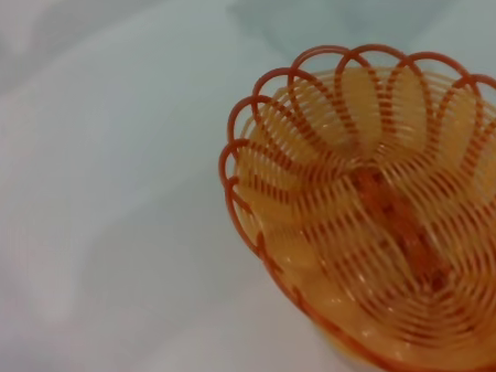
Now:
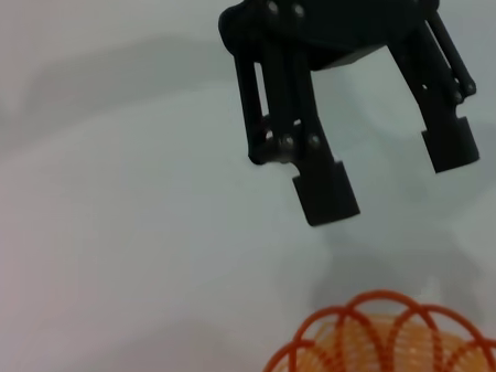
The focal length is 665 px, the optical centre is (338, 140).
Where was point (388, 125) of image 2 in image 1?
out of view
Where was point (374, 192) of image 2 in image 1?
[312, 17]
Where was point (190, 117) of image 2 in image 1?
[141, 11]
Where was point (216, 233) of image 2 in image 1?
[185, 79]
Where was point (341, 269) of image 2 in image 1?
hidden
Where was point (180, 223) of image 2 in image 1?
[153, 80]
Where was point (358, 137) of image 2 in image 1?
out of view
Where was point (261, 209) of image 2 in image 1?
[219, 53]
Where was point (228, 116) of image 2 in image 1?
[174, 1]
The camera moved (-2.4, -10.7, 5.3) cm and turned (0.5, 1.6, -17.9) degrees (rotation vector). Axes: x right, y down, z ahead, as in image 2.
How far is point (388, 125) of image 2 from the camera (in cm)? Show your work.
Same point in image 1: out of view, so can't triangulate
Depth by eye ≈ 41.2 cm
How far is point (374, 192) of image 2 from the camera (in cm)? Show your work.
Same point in image 1: (312, 17)
Lens distortion: small
Without the rotation = (312, 17) rotated by (-0.5, -1.6, 17.9) degrees = (332, 18)
Disparity in y = 18 - 192 = -174 px
Pixels from centre = 18 - 140 = -122 px
Depth = (focal length * move down - pixels from centre * move ahead) / disparity = (665 * (-10.7) - (-122) * 5.3) / (-174) = (-7115.5 - (-646.6)) / (-174) = -6468.9 / (-174) = 37.2 cm
